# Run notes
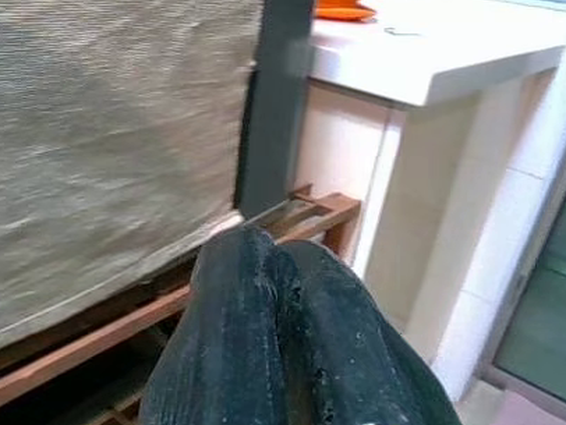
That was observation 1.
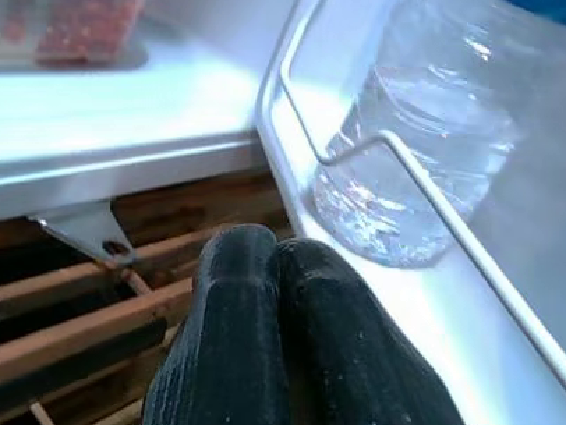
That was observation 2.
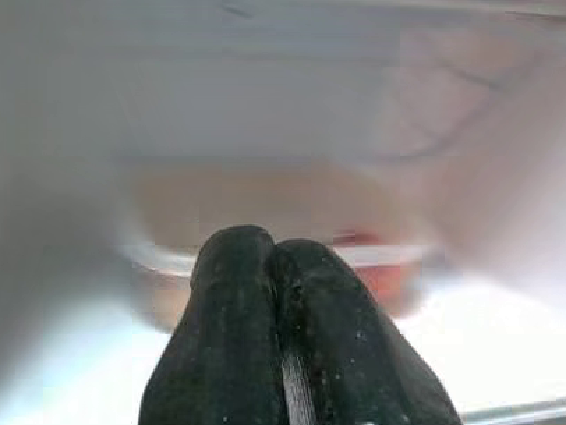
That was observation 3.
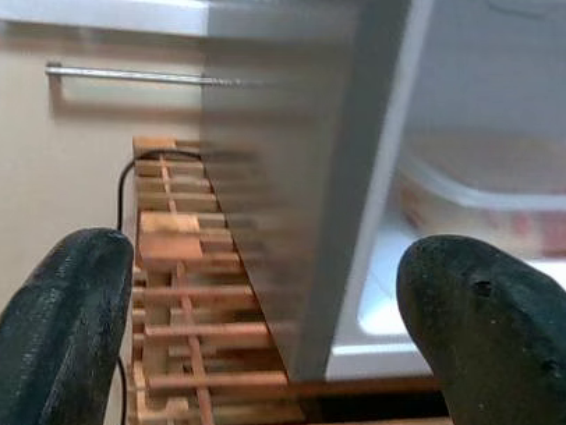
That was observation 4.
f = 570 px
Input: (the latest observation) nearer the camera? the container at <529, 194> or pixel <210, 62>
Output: container at <529, 194>
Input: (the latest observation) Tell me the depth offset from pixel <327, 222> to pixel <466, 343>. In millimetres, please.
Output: -214
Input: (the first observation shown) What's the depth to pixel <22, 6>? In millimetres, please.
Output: 273
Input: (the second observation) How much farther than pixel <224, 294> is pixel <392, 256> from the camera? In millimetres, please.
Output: 162
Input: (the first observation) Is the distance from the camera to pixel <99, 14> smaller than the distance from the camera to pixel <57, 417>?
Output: yes
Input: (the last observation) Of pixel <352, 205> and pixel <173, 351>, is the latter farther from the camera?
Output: yes
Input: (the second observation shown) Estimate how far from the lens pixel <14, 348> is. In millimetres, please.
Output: 218
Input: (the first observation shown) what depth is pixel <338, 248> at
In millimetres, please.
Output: 702
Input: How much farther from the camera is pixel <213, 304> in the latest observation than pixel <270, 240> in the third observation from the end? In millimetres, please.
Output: 337
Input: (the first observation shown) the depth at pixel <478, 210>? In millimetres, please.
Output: 1031
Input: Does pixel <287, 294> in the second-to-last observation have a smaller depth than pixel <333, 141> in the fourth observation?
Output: yes
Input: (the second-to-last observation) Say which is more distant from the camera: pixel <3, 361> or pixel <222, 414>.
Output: pixel <3, 361>
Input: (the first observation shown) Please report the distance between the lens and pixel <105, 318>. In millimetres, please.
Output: 416
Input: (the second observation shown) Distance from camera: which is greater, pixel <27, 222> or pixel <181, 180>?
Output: pixel <181, 180>
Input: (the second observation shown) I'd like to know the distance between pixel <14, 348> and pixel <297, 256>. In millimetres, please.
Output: 181
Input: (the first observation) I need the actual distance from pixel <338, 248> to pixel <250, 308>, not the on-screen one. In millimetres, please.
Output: 637
